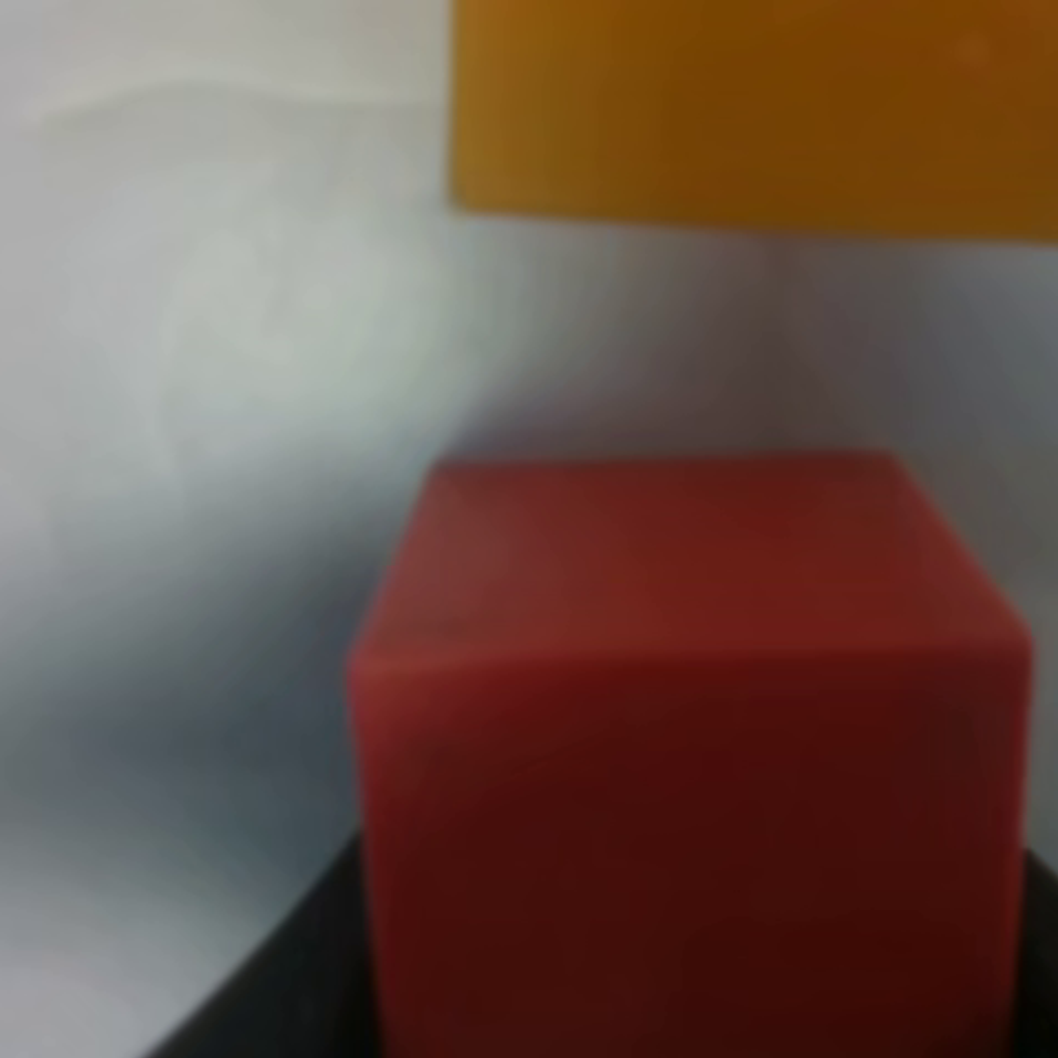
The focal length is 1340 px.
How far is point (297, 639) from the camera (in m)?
0.12
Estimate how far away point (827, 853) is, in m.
0.09
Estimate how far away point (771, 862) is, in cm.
9.0
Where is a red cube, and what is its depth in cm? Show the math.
Pixel: (688, 754)
Edges: (358, 756), (1025, 756)
Apparent size = 1025 - 358 = 667 px
Real size ≈ 4.3 cm
Distance from the camera = focal length × real size / apparent size = 1340 × 4.3 / 667 = 8.6 cm
